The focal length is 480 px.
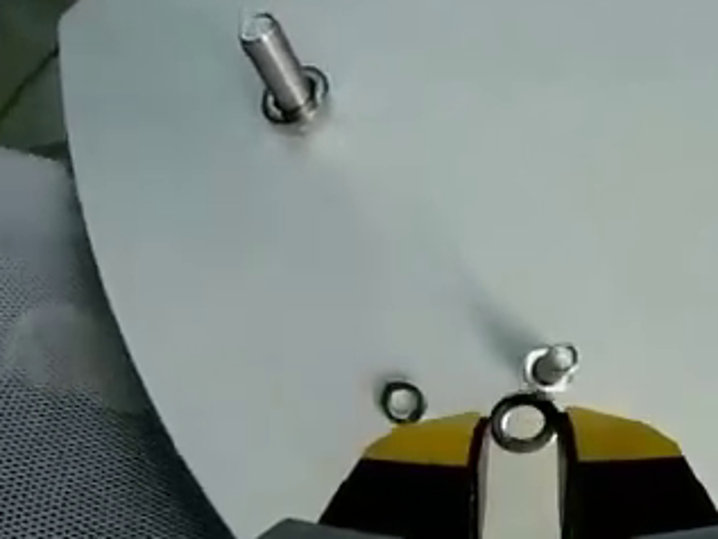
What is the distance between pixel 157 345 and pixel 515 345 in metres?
0.173

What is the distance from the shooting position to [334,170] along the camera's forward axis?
22.7cm

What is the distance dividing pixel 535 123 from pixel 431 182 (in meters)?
0.057

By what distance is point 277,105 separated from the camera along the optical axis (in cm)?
22.6

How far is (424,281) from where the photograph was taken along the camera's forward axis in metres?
0.200

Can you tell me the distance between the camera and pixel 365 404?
0.193 m

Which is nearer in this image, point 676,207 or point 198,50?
point 676,207

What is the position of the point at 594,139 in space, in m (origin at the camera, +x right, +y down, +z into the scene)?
(0.107, -0.060, 0.195)

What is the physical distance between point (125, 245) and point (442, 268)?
180 mm

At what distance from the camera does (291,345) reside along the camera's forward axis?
209 mm

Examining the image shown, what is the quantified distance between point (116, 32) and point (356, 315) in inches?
12.52

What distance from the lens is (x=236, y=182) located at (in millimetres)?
242

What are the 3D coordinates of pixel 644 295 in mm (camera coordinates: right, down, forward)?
(115, 14, 171)

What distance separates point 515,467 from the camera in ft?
0.555

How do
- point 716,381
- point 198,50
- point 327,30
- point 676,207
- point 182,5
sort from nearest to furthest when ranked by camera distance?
point 716,381
point 676,207
point 327,30
point 198,50
point 182,5

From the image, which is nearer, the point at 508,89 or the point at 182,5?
the point at 508,89

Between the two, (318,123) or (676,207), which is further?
(318,123)

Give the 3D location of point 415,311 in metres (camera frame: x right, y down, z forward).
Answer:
(0.023, 0.017, 0.198)

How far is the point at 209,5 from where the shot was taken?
30.1 centimetres

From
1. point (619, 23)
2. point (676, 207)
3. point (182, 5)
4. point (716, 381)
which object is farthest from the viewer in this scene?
point (182, 5)

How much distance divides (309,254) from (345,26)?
0.455 ft

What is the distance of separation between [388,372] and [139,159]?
197 millimetres

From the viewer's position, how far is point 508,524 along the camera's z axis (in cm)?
16.4
